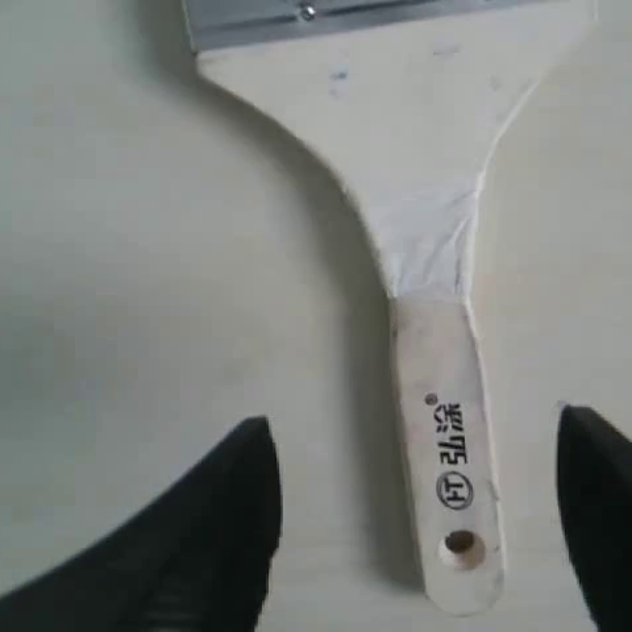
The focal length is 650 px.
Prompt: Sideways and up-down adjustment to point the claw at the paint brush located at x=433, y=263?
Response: right 0.2 in, up 0.7 in

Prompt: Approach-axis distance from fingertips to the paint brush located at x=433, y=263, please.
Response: 2.3 in

